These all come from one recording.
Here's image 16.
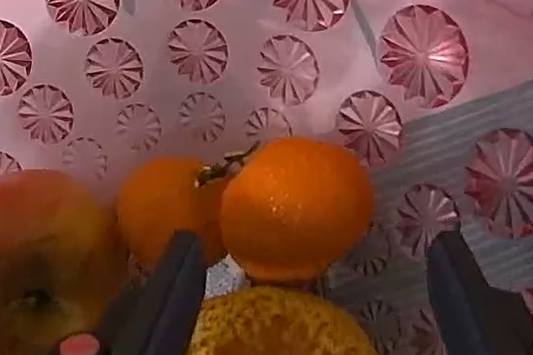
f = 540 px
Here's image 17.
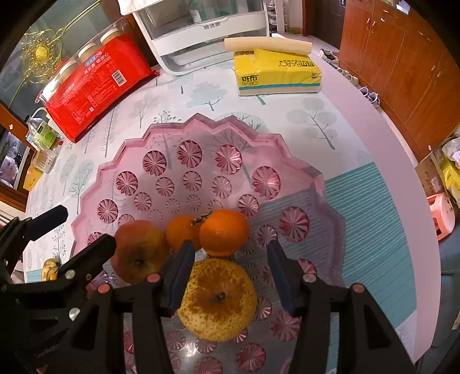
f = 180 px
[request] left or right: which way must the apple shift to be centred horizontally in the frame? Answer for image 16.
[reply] right
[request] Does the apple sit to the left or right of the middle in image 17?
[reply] left
